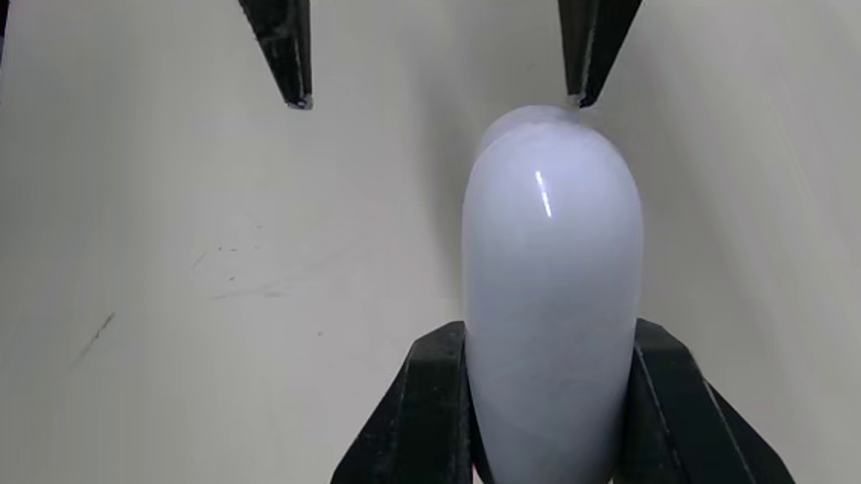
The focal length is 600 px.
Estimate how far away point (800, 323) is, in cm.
20.0
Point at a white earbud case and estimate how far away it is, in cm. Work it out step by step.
Location: (552, 305)
Endpoints: (463, 310), (638, 310)
Size in pixels = 638 - 463 = 175 px
Actual size ≈ 2.1 cm
Distance from the camera = focal length * actual size / size in pixels = 600 * 2.1 / 175 = 7.2 cm
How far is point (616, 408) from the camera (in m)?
0.074
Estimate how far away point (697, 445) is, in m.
0.062
